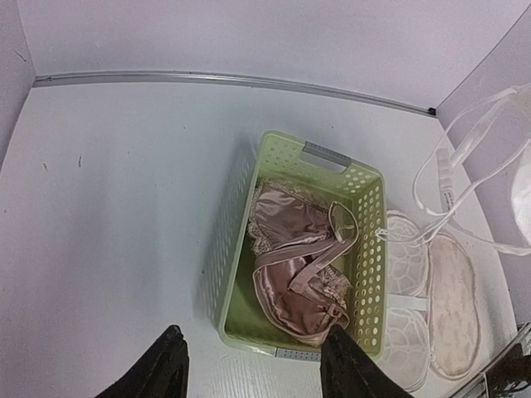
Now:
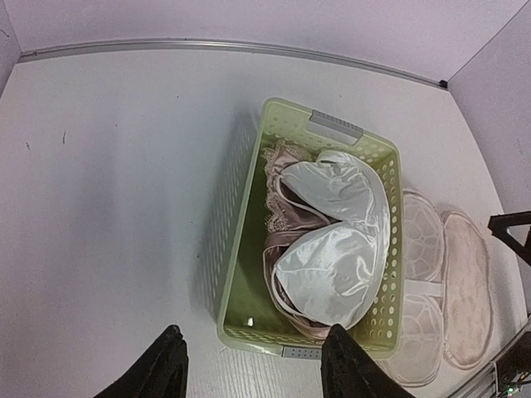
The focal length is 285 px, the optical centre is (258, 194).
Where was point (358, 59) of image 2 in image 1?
[349, 90]
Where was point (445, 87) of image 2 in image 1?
[434, 114]
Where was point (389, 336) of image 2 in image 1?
[374, 343]
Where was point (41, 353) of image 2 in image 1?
[53, 356]
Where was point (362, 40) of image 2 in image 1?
[353, 72]
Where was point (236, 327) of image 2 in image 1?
[235, 333]
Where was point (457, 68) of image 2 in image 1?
[445, 96]
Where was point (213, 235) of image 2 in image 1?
[215, 253]
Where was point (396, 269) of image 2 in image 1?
[380, 283]
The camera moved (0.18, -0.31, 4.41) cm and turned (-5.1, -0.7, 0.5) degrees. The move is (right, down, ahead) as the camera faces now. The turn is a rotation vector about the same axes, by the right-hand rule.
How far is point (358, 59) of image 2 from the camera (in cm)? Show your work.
Same point in image 1: (349, 90)
Lens distortion: too large to triangulate
Depth ~ 61.4 cm
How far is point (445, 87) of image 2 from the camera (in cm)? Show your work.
Same point in image 1: (434, 114)
Lens distortion: too large to triangulate
Depth ~ 73.6 cm
